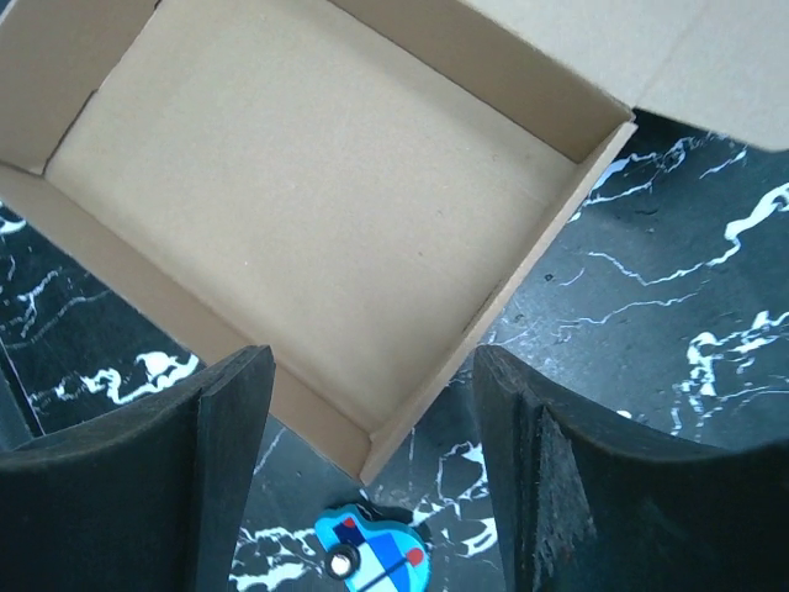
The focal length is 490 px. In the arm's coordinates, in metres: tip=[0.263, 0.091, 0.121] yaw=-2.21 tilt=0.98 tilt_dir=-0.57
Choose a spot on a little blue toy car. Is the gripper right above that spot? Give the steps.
Little blue toy car: pixel (374, 555)
Spot straight below the gripper: (395, 352)
Gap right in the image ≈ -0.009 m
Gap up in the image ≈ -0.098 m
Image right, in the arm's axes = (cos(yaw), sin(yaw)) = (cos(-2.21), sin(-2.21)) = (-0.597, -0.803)
Image up, in the arm's axes = (-sin(yaw), cos(yaw)) = (0.803, -0.597)
Move = gap right · image right + gap up · image up = -0.009 · (-0.597, -0.803) + (-0.098) · (0.803, -0.597) = (-0.073, 0.066) m
Goal = tip + move = (0.263, 0.091) + (-0.073, 0.066) = (0.190, 0.157) m
Length of the move = √((-0.073)² + 0.066²) = 0.098 m
Lined up (within 0.02 m)? 0.098 ≥ 0.02, so no
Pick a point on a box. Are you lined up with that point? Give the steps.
Box: pixel (329, 191)
Spot straight below the gripper: (395, 352)
Gap right in the image ≈ -0.036 m
Gap up in the image ≈ 0.087 m
Image right, in the arm's axes = (cos(yaw), sin(yaw)) = (cos(-2.21), sin(-2.21)) = (-0.597, -0.803)
Image up, in the arm's axes = (-sin(yaw), cos(yaw)) = (0.803, -0.597)
Move = gap right · image right + gap up · image up = -0.036 · (-0.597, -0.803) + 0.087 · (0.803, -0.597) = (0.091, -0.023) m
Goal = tip + move = (0.263, 0.091) + (0.091, -0.023) = (0.354, 0.068) m
Length of the move = √(0.091² + (-0.023)²) = 0.094 m
Lined up (within 0.02 m)? 0.094 ≥ 0.02, so no
